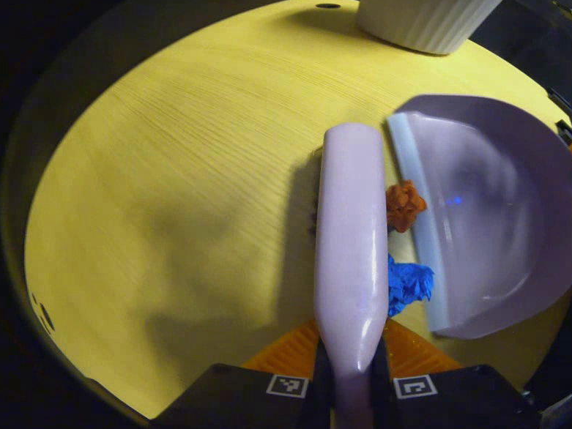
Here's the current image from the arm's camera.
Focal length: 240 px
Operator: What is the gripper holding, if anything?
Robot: A pale lavender tool with a long handle
Operator: Of the desktop seen at (x=187, y=165) and the broom seen at (x=351, y=238), which one is farther from the camera?
Robot: desktop
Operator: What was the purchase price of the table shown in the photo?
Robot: The purchase price of the table cannot be determined from the photo.
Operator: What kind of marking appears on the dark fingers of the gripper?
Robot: Square black-and-white coded markers
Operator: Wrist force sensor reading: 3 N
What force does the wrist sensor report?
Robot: The wrist sensor reports a force of 3 N.
